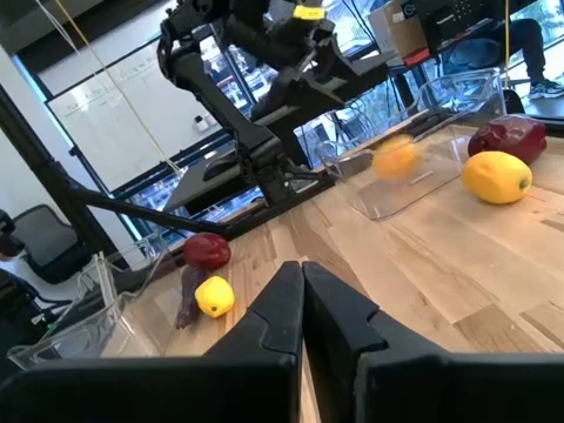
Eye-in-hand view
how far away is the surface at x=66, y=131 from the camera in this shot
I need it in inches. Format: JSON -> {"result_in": 122.5}
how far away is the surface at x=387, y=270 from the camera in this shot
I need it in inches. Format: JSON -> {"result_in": 16.9}
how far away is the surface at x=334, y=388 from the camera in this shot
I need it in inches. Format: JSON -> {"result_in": 2.9}
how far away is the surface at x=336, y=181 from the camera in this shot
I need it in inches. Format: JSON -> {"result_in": 30.3}
